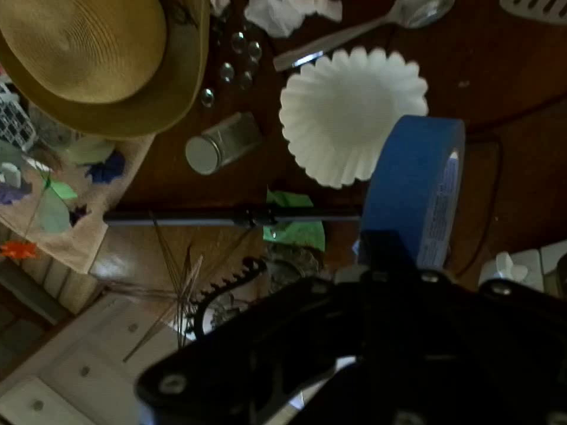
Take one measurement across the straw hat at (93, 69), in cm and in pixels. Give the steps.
Actual size ≈ 26.0 cm
Opposite edges: (4, 69), (203, 69)
Size in the image = 203 − 4 = 199 px
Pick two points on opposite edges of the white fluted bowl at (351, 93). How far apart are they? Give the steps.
Actual size ≈ 15.9 cm
Opposite edges: (298, 163), (396, 52)
Size in the image = √((396 − 298)² + (163 − 52)²) = 148 px
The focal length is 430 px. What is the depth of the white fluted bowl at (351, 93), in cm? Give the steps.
Distance = focal length × actual size ÷ size in the image = 430 × 15.9 ÷ 148 = 46.2 cm
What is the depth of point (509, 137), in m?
0.455
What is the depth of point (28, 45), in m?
0.479
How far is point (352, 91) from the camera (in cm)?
48.7
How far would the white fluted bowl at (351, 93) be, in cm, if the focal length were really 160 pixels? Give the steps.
Distance = focal length × actual size ÷ size in the image = 160 × 15.9 ÷ 148 = 17.2 cm
